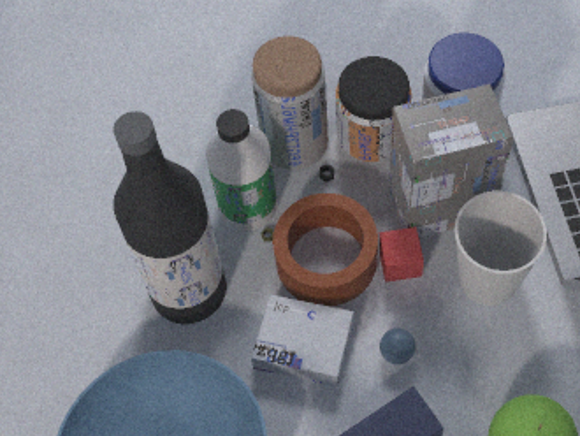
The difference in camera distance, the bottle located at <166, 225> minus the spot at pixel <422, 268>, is -16.0 cm.
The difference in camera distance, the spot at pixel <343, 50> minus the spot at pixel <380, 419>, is 26.3 cm.
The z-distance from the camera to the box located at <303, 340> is 100.0 cm.
